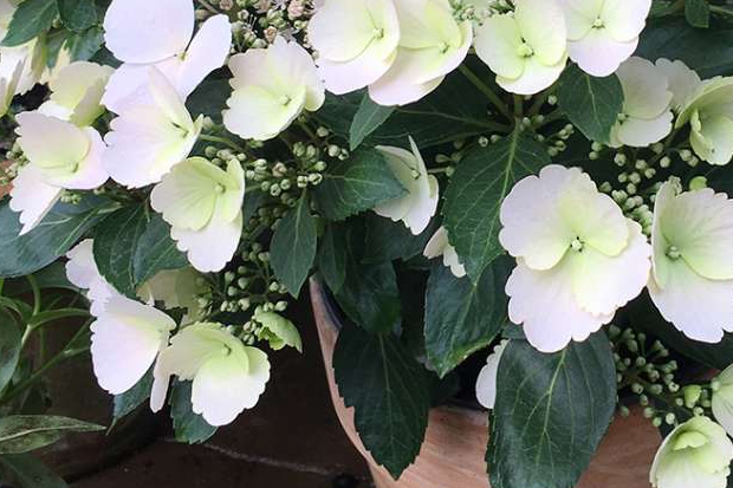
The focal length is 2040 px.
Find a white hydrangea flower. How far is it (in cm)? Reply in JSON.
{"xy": [569, 256], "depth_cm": 66.8}
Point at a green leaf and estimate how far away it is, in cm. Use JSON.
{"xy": [546, 422], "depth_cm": 71.4}
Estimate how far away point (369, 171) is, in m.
0.700
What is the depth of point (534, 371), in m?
0.718
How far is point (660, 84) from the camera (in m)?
0.685
